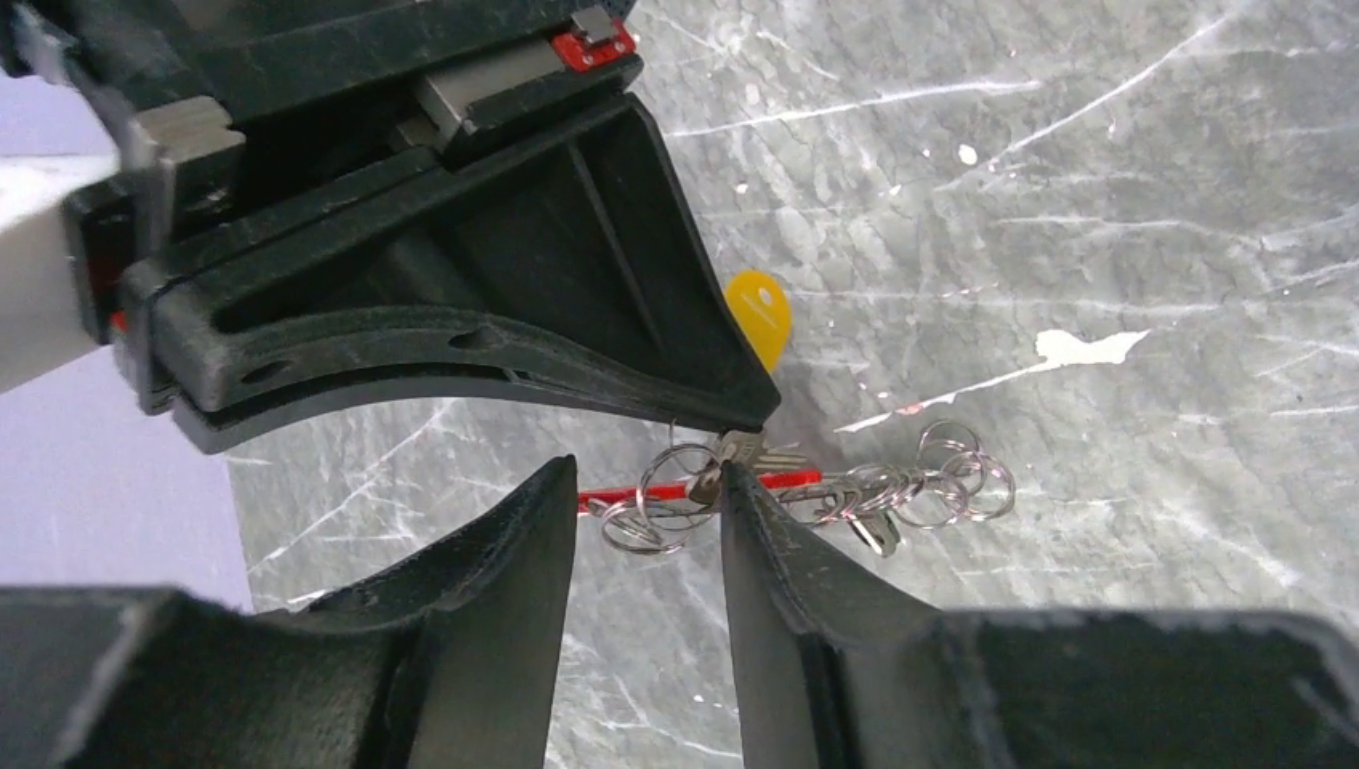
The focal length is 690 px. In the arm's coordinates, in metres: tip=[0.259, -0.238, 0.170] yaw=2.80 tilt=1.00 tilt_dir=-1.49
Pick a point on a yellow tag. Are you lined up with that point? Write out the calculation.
Yellow tag: at (757, 300)
Where the gripper would land if lowered vertically: (873, 430)
Error right in the picture ≈ 0.002 m
Error up in the picture ≈ 0.041 m
Picture right, in the arm's axes = (cos(yaw), sin(yaw)) = (cos(2.80), sin(2.80)) = (-0.942, 0.335)
Picture up, in the arm's axes = (-sin(yaw), cos(yaw)) = (-0.335, -0.942)
Move = error right × picture right + error up × picture up = 0.002 × (-0.942, 0.335) + 0.041 × (-0.335, -0.942) = (-0.016, -0.038) m
New position = tip + move = (0.259, -0.238) + (-0.016, -0.038) = (0.243, -0.276) m
Length of the move = √((-0.016)² + (-0.038)²) = 0.041 m
Lined up (within 0.02 m)? 0.041 ≥ 0.02, so no
